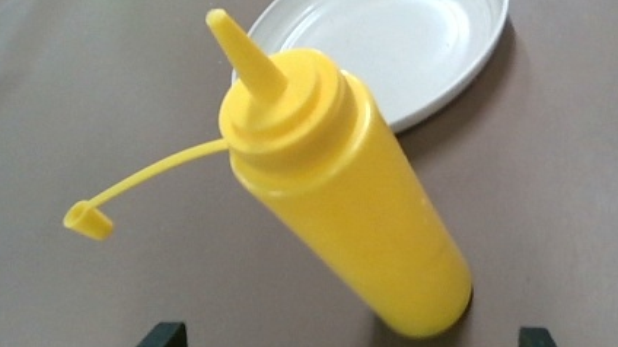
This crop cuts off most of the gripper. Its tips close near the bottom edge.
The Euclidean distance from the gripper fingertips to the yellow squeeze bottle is 2.3 inches.
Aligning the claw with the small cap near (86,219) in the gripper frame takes 3.4 inches left and 1.2 inches up.
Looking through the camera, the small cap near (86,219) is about 7.0 inches away.
